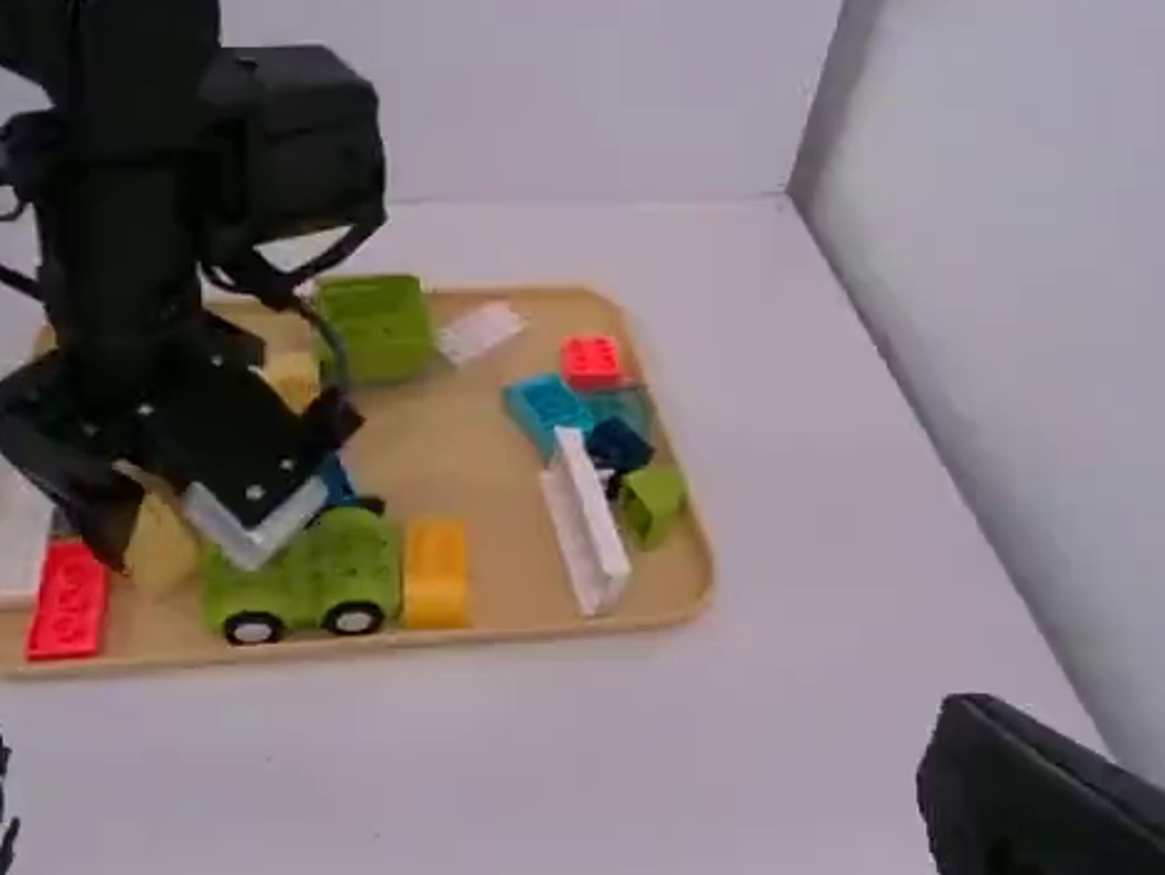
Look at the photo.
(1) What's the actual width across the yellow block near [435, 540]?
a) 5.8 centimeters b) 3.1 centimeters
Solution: b)
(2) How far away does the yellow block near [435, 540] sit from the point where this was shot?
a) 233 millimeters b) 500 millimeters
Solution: b)
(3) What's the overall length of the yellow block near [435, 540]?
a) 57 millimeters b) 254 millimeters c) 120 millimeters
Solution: a)
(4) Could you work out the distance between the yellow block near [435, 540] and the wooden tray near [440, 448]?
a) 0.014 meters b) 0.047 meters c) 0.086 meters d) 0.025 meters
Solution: c)
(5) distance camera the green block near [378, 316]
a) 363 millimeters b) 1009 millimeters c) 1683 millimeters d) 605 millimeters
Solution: d)
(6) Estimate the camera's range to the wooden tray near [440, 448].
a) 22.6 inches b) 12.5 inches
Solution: a)
